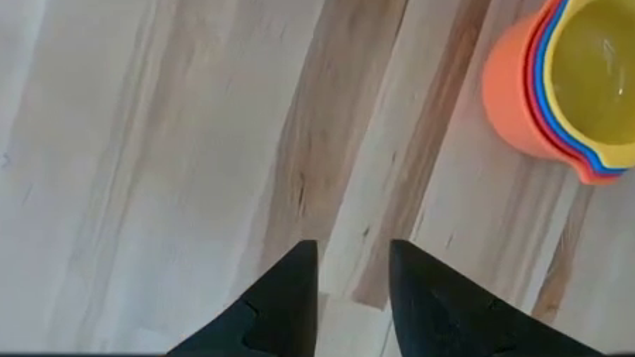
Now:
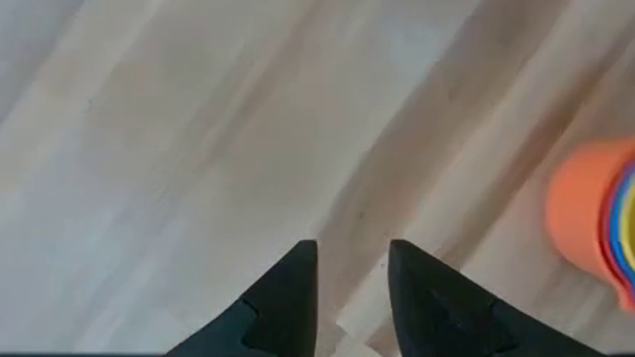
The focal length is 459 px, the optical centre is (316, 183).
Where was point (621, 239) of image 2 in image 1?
[556, 115]
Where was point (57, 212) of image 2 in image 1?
[13, 271]
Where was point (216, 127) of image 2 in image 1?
[132, 140]
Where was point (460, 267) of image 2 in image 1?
[424, 196]
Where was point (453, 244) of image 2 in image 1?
[406, 176]
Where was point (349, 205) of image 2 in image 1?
[288, 172]
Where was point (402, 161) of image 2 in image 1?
[326, 111]
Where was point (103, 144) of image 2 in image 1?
[32, 193]
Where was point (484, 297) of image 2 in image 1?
on the gripper
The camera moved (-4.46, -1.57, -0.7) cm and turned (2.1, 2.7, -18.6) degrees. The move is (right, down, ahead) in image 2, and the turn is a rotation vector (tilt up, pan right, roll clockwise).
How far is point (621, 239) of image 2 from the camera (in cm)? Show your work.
In image 1: (556, 115)
Lens distortion: small
Corrected for the turn = (556, 115) rotated by (-2.1, -2.7, 18.6) degrees = (535, 208)
Disparity in x = 535 - 621 = -86 px
Pixels from centre = 535 - 316 = 219 px
Depth = (focal length * move right - pixels from centre * move ahead) / disparity = (459 * (-4.46) - 219 * (-0.7)) / (-86) = (-2047.14 - (-153.3)) / (-86) = -1893.84 / (-86) = 22.0 cm
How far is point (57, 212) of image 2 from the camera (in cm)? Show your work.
In image 1: (13, 271)
Lens distortion: small
Corrected for the turn = (13, 271) rotated by (-2.1, -2.7, 18.6) degrees = (-36, 183)
Disparity in x = -36 - 57 = -93 px
Pixels from centre = -36 - 316 = -352 px
Depth = (focal length * move right - pixels from centre * move ahead) / disparity = (459 * (-4.46) - (-352) * (-0.7)) / (-93) = (-2047.14 - 246.4) / (-93) = -2293.54 / (-93) = 24.7 cm
